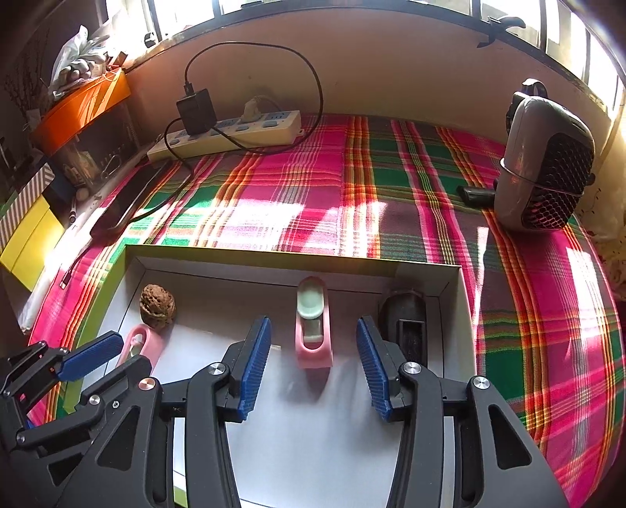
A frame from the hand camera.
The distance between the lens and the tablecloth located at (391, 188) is 21.6 cm.
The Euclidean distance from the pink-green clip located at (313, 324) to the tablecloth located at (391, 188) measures 15.9 cm.
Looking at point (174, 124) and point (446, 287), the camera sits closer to point (446, 287).
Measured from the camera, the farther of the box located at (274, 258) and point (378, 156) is point (378, 156).
